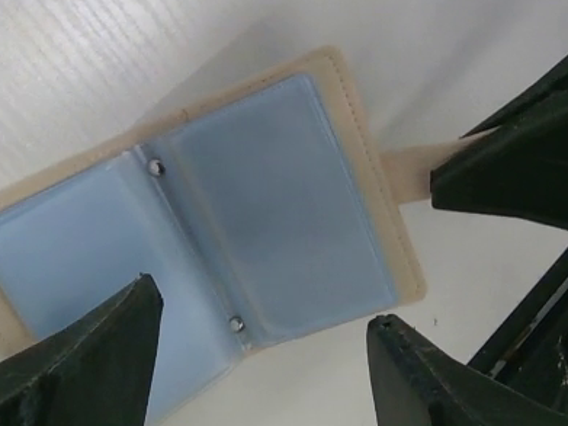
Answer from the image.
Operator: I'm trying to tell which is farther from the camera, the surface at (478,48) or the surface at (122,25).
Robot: The surface at (478,48) is farther.
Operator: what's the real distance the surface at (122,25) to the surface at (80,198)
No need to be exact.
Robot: 65 millimeters or so.
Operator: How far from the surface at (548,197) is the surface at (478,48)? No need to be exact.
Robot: Somewhere around 141 millimeters.
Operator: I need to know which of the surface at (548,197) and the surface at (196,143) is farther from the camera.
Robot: the surface at (196,143)
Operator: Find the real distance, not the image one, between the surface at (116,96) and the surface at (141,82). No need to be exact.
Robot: It's about 11 millimeters.
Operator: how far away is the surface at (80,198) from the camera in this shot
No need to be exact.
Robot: The surface at (80,198) sits about 205 millimeters away.
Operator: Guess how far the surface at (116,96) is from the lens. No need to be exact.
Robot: Approximately 212 millimeters.
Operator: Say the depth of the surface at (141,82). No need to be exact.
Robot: Its depth is about 216 millimeters.
